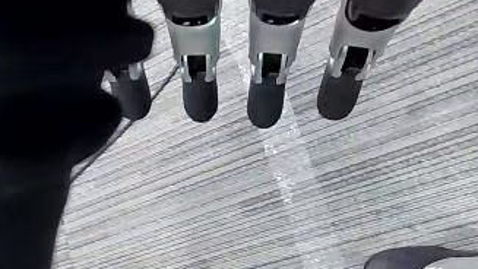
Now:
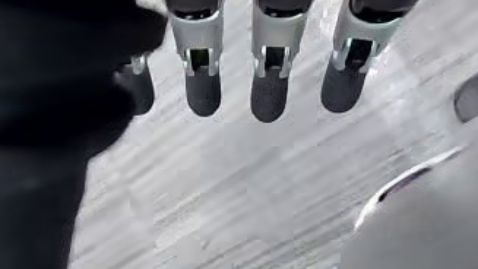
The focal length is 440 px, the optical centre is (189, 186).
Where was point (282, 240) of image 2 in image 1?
out of view
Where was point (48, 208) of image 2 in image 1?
on the gripper
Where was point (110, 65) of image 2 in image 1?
on the gripper
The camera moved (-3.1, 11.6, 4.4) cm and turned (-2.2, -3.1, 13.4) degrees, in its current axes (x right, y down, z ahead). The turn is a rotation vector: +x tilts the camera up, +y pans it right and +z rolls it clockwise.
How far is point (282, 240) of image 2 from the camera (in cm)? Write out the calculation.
Match in image 1: out of view, so can't triangulate
Estimated depth ≈ 56.7 cm
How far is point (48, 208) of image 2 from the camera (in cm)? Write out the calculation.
Match in image 1: it moves with the camera, so can't triangulate
Estimated depth ≈ 6.1 cm
